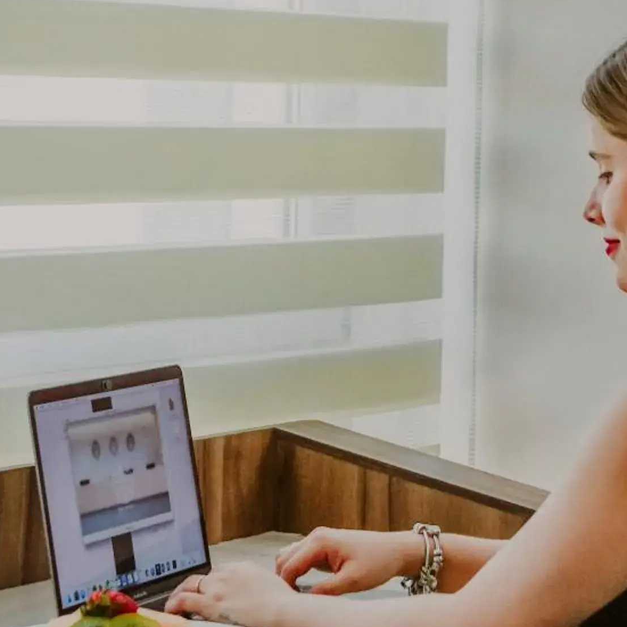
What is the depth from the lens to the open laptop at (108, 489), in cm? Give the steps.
Opposite edges: (111, 376), (145, 605)
Physical size parallel to the image plane ≈ 23.8 cm
Size in pixels = √((145 − 111)² + (605 − 376)²) = 232 px
Focal length ≈ 1570 px
Distance from the camera = focal length × physical size ÷ size in pixels = 1570 × 23.8 ÷ 232 = 161.1 cm
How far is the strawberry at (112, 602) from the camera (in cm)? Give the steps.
Opposite edges: (82, 605), (139, 608)
Physical size parallel to the image plane ≈ 4.9 cm
Size in pixels = √((139 − 82)² + (608 − 605)²) = 57 px
Distance from the camera = focal length × physical size ÷ size in pixels = 1570 × 4.9 ÷ 57 = 135.0 cm
